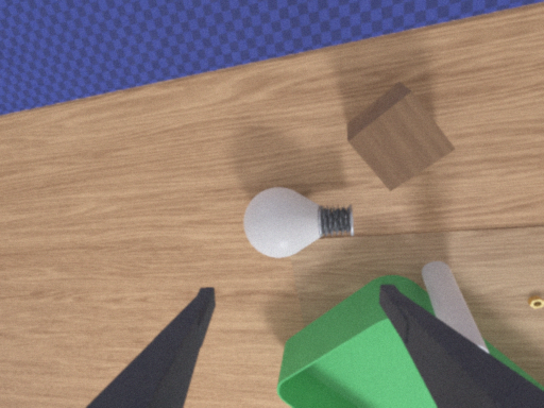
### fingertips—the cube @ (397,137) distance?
0.116m.

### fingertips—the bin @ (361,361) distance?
0.256m.

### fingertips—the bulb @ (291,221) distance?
0.087m.

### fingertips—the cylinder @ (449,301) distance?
0.152m.

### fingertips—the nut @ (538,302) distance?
0.259m.

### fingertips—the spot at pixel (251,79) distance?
0.167m.

